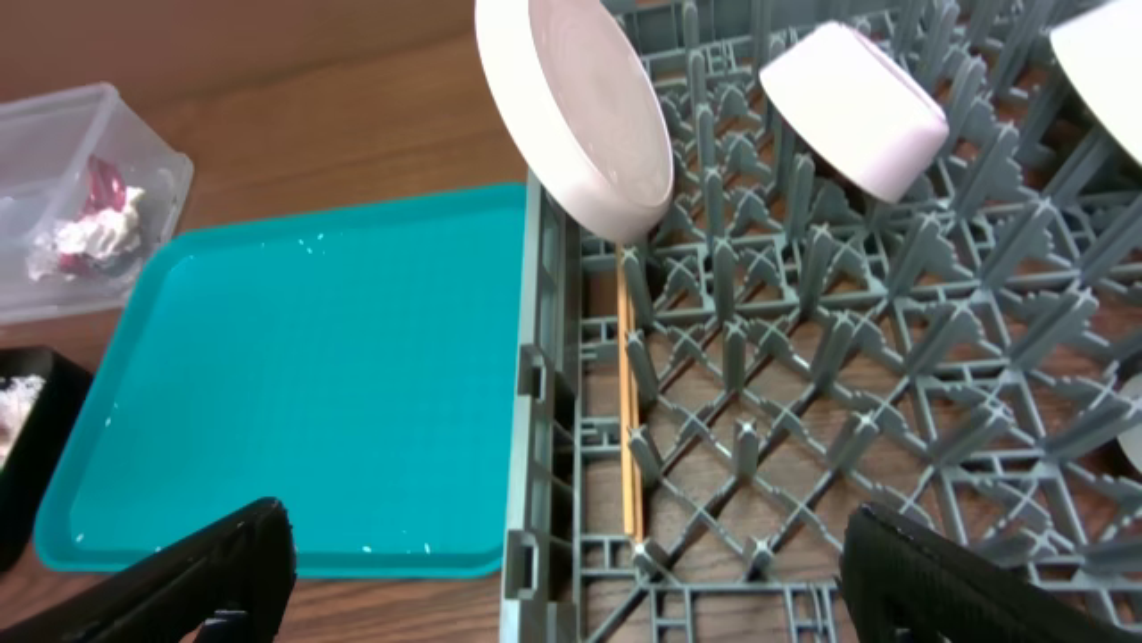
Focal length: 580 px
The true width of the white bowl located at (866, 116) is 63 millimetres.
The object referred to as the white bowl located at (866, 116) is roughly 106 millimetres long.
